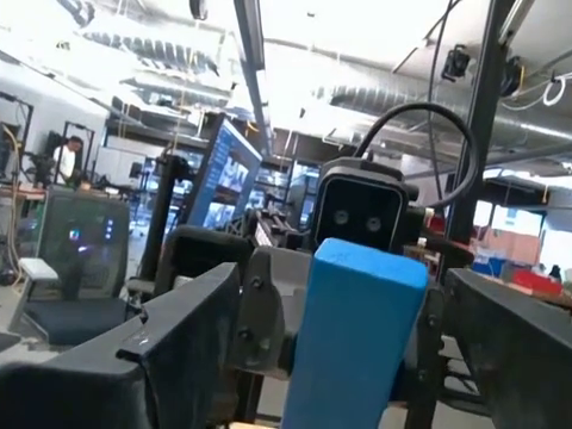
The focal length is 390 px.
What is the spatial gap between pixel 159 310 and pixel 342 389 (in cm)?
5.8

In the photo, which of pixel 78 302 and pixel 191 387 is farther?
pixel 78 302

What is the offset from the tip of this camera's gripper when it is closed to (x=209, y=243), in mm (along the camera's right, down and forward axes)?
(-57, -5, 89)

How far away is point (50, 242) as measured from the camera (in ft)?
6.928

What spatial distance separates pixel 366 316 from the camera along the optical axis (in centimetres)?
10.0

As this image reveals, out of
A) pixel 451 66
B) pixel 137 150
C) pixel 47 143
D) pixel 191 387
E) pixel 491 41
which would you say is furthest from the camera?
pixel 137 150

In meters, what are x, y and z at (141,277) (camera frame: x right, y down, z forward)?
(-0.444, 0.193, 1.222)

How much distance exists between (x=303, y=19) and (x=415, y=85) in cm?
140.6

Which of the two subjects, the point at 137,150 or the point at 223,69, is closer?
the point at 223,69

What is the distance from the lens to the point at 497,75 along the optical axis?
25.80 inches

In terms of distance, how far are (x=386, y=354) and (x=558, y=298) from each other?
159.03 inches

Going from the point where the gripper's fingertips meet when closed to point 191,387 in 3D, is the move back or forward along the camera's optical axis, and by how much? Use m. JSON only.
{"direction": "back", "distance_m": 0.031}

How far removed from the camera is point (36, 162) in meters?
4.320

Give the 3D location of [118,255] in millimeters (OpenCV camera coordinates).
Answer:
(-1048, 259, 2501)

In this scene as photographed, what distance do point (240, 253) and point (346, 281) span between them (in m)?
0.108

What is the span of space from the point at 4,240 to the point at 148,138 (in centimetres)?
196.6

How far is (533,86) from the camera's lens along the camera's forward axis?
3.662 m

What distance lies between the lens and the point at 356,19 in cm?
341.7

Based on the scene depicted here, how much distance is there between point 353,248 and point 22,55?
5.369 metres

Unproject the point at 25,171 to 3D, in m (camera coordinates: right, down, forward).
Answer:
(-2.728, -0.457, 4.240)

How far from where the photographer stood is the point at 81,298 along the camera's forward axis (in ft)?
7.591

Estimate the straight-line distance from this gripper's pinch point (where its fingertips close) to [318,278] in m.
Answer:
0.012

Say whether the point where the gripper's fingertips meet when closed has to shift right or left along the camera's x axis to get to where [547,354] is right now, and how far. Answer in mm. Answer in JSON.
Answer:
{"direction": "right", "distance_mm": 31}

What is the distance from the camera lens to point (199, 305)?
81 millimetres

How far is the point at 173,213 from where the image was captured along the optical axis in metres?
1.176

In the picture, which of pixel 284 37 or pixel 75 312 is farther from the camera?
pixel 284 37

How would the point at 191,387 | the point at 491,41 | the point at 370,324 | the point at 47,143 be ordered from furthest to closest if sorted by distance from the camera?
the point at 47,143, the point at 491,41, the point at 370,324, the point at 191,387
